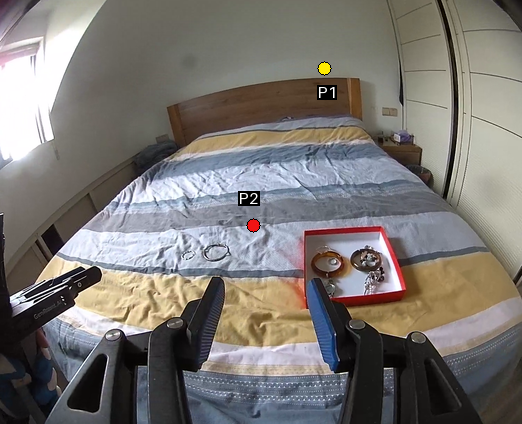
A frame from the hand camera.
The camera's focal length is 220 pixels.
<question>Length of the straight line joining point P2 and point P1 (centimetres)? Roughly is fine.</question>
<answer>It comes to 176 cm.</answer>
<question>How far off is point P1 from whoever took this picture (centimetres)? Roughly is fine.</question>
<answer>I'd say 159 cm.</answer>
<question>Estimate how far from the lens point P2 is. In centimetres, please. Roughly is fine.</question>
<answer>Roughly 65 cm from the viewpoint.</answer>
